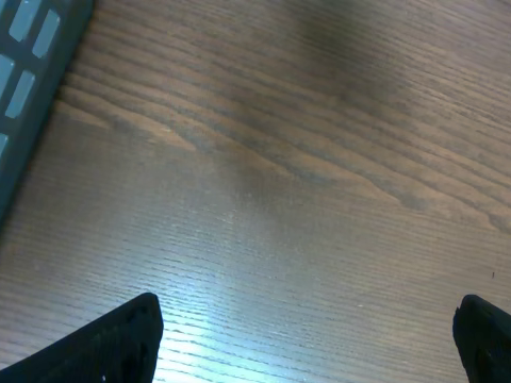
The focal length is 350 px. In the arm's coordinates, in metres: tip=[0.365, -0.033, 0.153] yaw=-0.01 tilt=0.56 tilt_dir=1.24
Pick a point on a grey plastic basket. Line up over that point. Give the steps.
Grey plastic basket: pixel (20, 32)
Spot straight below the gripper: (262, 252)
Error right in the picture ≈ -0.123 m
Error up in the picture ≈ 0.115 m
Picture right, in the arm's axes = (cos(yaw), sin(yaw)) = (cos(-0.01), sin(-0.01)) = (1.000, -0.010)
Picture up, in the arm's axes = (-sin(yaw), cos(yaw)) = (0.010, 1.000)
Move = error right × picture right + error up × picture up = -0.123 × (1.000, -0.010) + 0.115 × (0.010, 1.000) = (-0.122, 0.116) m
New position = tip + move = (0.365, -0.033) + (-0.122, 0.116) = (0.243, 0.083) m
Distance to move = √((-0.122)² + 0.116²) = 0.168 m
Lined up before moving (within 0.02 m)? 0.168 ≥ 0.02, so no
